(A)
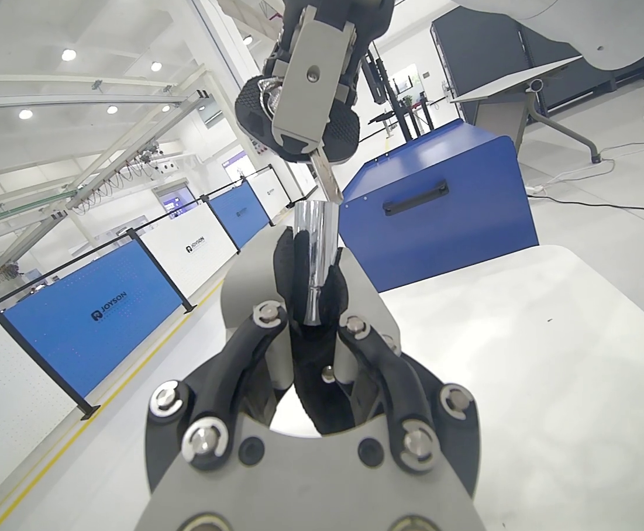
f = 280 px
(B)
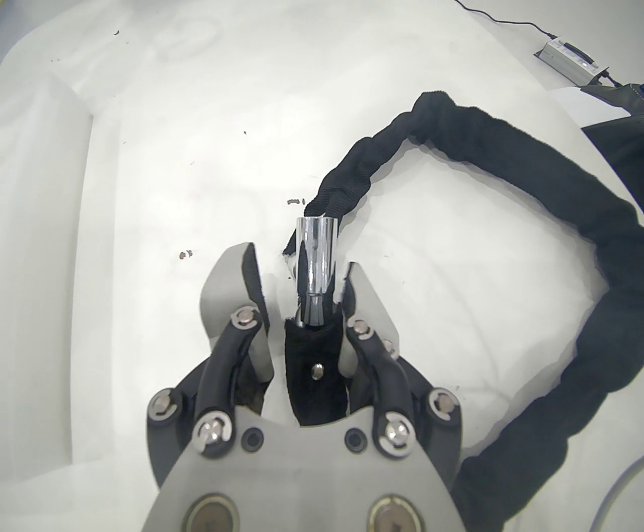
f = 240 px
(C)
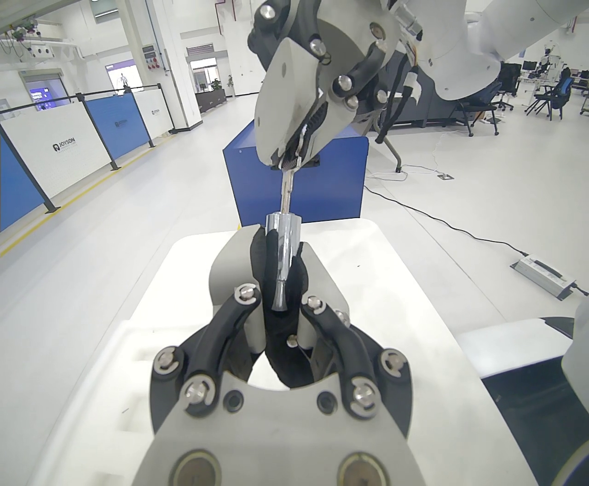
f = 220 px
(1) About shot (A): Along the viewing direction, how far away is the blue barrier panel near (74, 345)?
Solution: 235 cm
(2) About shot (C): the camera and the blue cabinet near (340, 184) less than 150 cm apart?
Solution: Yes
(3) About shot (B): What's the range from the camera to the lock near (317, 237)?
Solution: 11 cm
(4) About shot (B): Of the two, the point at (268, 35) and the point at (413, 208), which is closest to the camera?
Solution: The point at (413, 208)
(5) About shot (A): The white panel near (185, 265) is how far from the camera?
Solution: 364 cm
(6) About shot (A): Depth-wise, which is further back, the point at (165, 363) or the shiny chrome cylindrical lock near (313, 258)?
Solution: The point at (165, 363)
